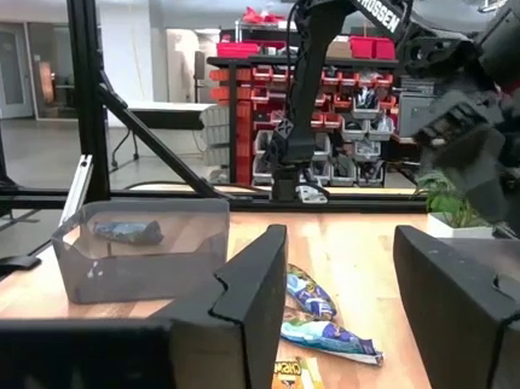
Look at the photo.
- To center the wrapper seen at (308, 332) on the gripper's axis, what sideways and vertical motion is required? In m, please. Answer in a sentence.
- The alignment correction needed for the wrapper seen at (308, 332) in the gripper frame is 0.007 m left and 0.224 m down.
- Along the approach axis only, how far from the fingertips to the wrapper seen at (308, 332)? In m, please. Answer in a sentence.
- Depth-wise, along the approach, the wrapper seen at (308, 332) lies in front of the fingers by 0.204 m.
